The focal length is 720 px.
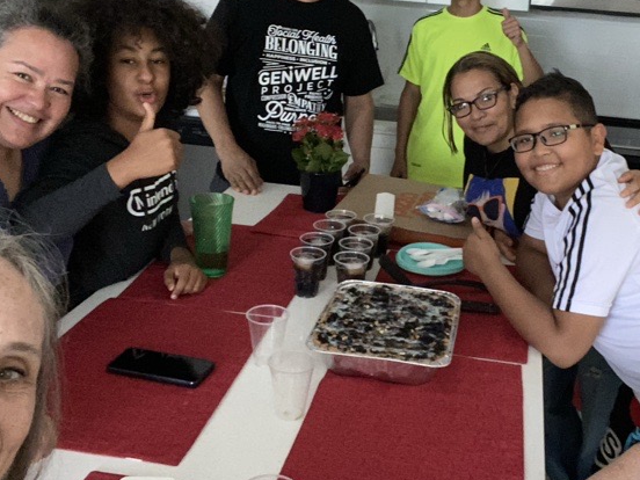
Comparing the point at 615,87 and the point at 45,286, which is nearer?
the point at 45,286

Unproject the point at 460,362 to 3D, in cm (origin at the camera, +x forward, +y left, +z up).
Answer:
(150, -30, -26)

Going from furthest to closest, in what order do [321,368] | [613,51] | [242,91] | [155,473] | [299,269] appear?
[613,51], [242,91], [299,269], [321,368], [155,473]

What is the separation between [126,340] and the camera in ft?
5.13

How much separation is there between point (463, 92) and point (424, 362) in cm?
110

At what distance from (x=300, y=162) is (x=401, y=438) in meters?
1.20

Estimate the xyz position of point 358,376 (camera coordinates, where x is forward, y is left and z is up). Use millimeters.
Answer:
(1418, -79, -264)

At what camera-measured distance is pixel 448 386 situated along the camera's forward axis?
1.40 meters

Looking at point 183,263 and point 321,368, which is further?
point 183,263

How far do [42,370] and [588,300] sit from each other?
106 cm

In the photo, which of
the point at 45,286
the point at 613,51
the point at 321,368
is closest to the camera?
the point at 45,286

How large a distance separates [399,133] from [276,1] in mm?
828

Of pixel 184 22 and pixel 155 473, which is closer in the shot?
pixel 155 473

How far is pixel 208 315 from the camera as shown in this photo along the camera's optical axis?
1.67 meters

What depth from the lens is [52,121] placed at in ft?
5.49

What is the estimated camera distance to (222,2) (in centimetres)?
295

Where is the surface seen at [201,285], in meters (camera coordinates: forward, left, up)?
(1.78, 0.28, -0.11)

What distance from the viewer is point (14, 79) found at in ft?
5.23

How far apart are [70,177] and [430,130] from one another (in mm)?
1869

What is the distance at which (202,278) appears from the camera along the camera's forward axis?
1.79m

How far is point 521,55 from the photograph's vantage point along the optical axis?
10.3 ft

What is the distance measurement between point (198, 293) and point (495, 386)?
2.47 ft

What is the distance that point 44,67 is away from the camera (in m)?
1.60
